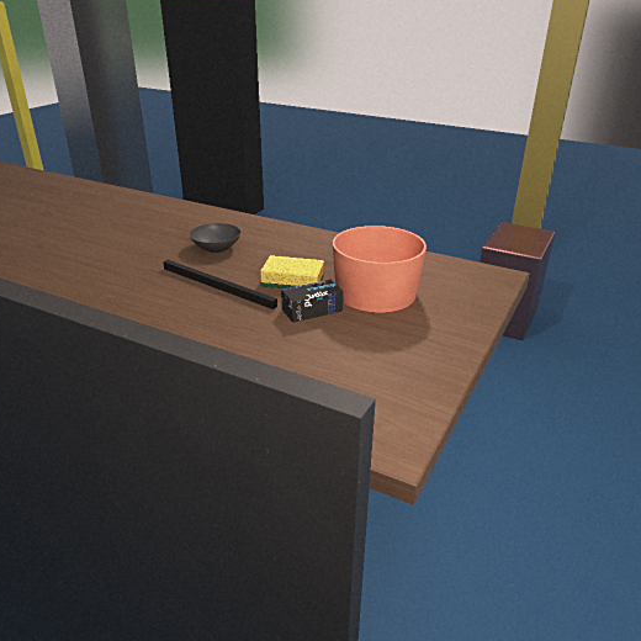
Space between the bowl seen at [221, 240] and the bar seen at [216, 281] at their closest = 6 centimeters
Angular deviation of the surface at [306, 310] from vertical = 0 deg
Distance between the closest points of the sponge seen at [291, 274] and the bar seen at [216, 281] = 4 centimeters
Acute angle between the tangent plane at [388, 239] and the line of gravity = 4 deg
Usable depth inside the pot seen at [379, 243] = 7 centimeters
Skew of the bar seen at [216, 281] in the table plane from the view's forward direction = 55 deg
